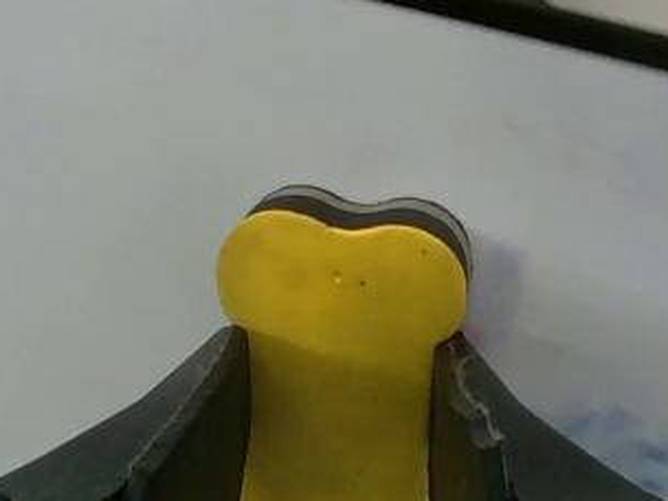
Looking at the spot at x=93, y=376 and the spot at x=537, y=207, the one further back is the spot at x=93, y=376.
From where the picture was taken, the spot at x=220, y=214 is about 15.2cm away.
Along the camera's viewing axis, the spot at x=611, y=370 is 14.1cm out.
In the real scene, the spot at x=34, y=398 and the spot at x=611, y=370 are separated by 11.0cm, point to point.
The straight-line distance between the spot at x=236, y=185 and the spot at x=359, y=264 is 3.0cm.
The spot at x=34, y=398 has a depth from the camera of 17.2cm.
